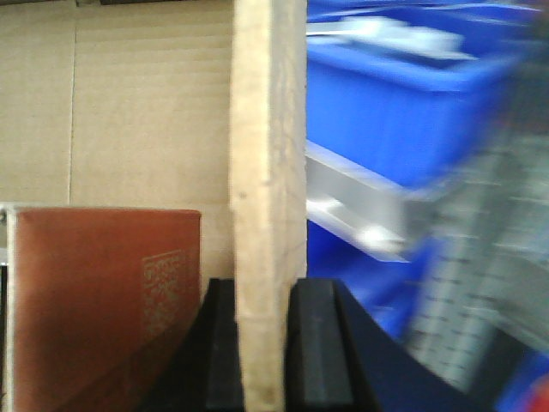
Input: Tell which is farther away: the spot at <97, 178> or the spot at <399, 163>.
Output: The spot at <399, 163>.
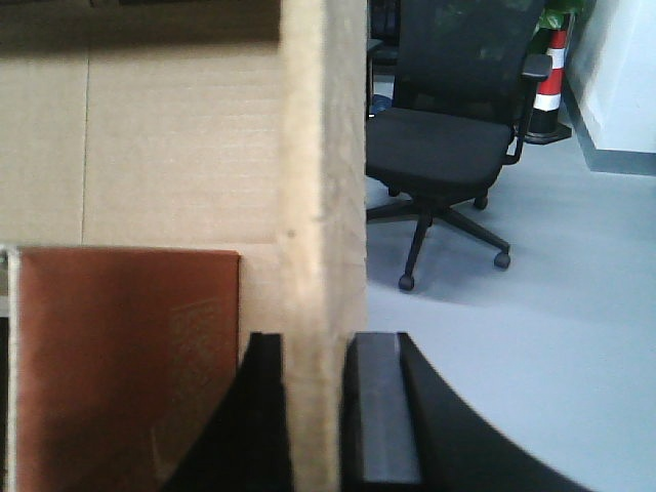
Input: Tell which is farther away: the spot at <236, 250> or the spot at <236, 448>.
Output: The spot at <236, 250>.
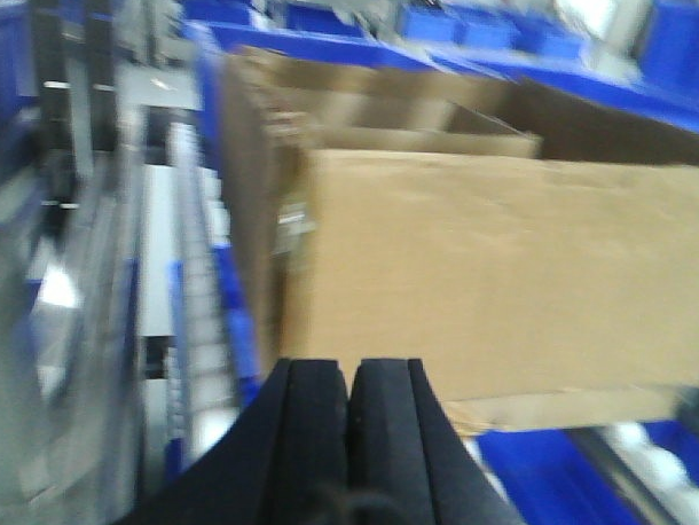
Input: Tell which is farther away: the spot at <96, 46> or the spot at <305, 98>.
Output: The spot at <96, 46>.
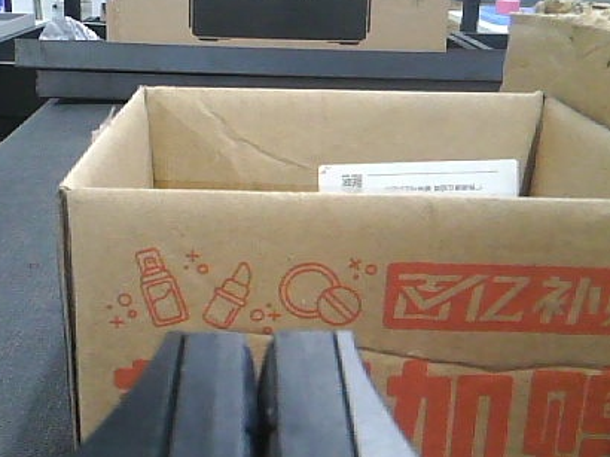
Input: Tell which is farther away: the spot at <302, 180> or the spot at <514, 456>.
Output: The spot at <302, 180>.
